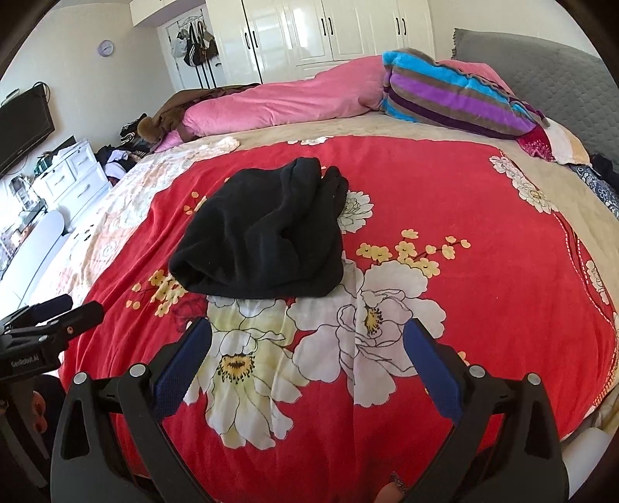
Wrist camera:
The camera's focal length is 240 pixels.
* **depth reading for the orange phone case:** Not in this picture
